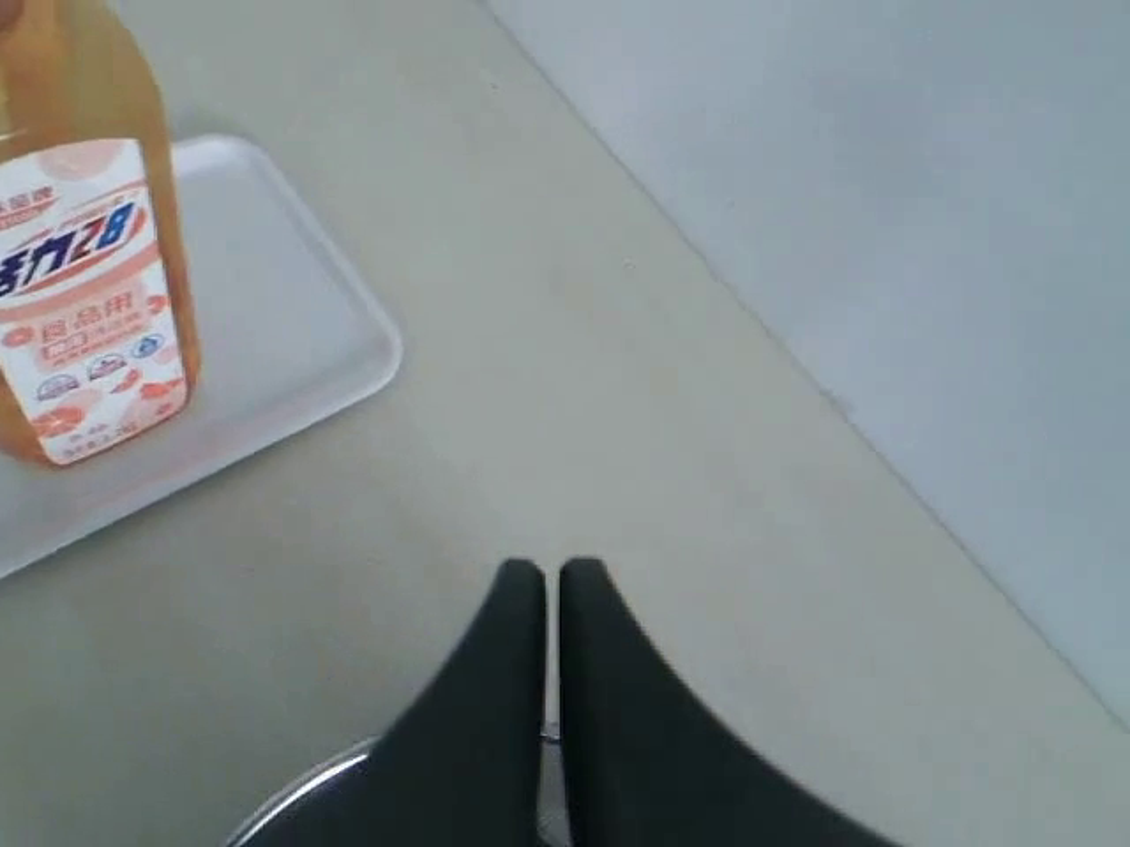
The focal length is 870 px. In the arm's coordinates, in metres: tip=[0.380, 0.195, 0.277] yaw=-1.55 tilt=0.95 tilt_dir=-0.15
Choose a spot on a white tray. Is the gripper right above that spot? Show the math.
White tray: at (265, 260)
Spot straight below the gripper: (393, 827)
Offset right in the picture ~ -0.090 m
Offset up in the picture ~ 0.246 m
Picture right, in the arm's axes = (cos(yaw), sin(yaw)) = (cos(-1.55), sin(-1.55)) = (0.021, -1.000)
Picture up, in the arm's axes = (-sin(yaw), cos(yaw)) = (1.000, 0.021)
Move = offset right * picture right + offset up * picture up = -0.090 * (0.021, -1.000) + 0.246 * (1.000, 0.021) = (0.244, 0.095) m
New position = tip + move = (0.380, 0.195) + (0.244, 0.095) = (0.624, 0.290) m
Distance to move = sqrt(0.244**2 + 0.095**2) = 0.262 m
Lined up (within 0.02 m)? 0.262 >= 0.02, so no
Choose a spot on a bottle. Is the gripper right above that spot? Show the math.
Bottle: at (99, 348)
Spot straight below the gripper: (393, 827)
Offset right in the picture ~ -0.123 m
Offset up in the picture ~ 0.137 m
Picture right, in the arm's axes = (cos(yaw), sin(yaw)) = (cos(-1.55), sin(-1.55)) = (0.021, -1.000)
Picture up, in the arm's axes = (-sin(yaw), cos(yaw)) = (1.000, 0.021)
Move = offset right * picture right + offset up * picture up = -0.123 * (0.021, -1.000) + 0.137 * (1.000, 0.021) = (0.134, 0.126) m
New position = tip + move = (0.380, 0.195) + (0.134, 0.126) = (0.514, 0.321) m
Distance to move = sqrt(0.134**2 + 0.126**2) = 0.184 m
Lined up (within 0.02 m)? 0.184 >= 0.02, so no
